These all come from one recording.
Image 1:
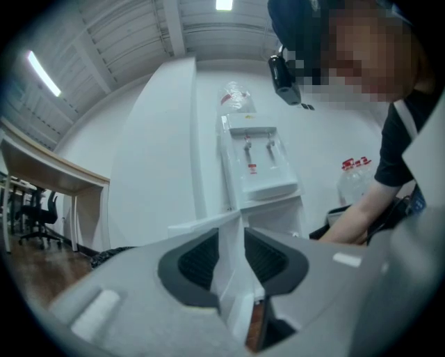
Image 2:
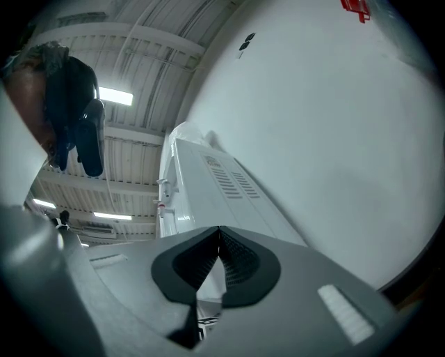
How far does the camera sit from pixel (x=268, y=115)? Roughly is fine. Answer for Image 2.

around 0.38 m

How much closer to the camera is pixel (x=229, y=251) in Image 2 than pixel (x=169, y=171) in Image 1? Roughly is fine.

0.23 m

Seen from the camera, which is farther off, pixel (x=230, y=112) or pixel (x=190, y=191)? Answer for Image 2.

pixel (x=230, y=112)

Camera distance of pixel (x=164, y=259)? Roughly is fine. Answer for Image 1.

around 0.05 m

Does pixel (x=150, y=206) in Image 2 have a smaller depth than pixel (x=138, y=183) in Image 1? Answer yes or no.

no

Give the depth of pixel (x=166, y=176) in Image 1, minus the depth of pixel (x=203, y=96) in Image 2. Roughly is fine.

-0.73 m

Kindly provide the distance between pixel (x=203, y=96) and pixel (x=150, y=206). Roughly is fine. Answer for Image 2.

around 3.61 m

